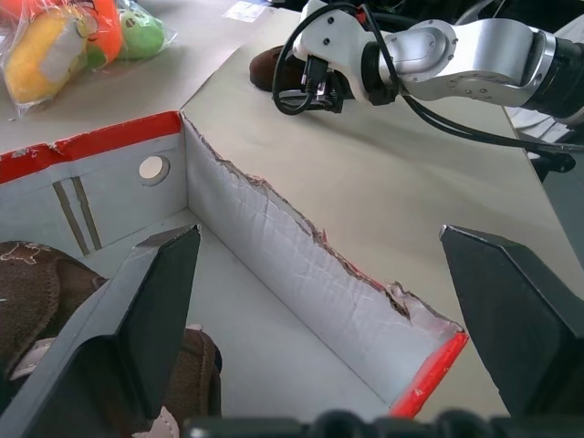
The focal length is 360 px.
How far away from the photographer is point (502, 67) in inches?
10.81

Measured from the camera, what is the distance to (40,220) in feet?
0.562

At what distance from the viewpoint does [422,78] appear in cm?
30.7

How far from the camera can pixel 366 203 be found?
29.2 centimetres

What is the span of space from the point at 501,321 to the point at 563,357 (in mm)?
15

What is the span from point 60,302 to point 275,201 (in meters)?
0.093

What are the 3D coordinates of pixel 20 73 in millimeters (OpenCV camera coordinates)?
(-217, -118, 285)

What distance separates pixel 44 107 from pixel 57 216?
17.4cm

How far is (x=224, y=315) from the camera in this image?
192mm

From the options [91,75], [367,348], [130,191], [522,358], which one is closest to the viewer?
[522,358]

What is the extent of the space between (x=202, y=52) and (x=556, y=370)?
441 millimetres

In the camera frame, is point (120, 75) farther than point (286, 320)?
Yes

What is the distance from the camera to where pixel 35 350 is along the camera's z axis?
0.110 meters

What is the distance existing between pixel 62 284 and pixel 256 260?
9.6 centimetres

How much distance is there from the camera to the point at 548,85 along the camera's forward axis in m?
0.279

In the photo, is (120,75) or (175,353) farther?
(120,75)

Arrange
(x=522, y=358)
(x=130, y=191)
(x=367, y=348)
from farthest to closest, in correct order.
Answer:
1. (x=130, y=191)
2. (x=367, y=348)
3. (x=522, y=358)

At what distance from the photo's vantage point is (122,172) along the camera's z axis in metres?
0.189

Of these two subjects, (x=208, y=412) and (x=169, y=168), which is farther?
(x=169, y=168)

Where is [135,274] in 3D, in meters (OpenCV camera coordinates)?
(-0.031, 0.010, 0.070)

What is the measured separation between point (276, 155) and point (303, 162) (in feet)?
0.081

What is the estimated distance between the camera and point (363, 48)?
1.049 feet

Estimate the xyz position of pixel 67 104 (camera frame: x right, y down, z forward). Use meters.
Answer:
(-0.193, -0.100, 0.306)
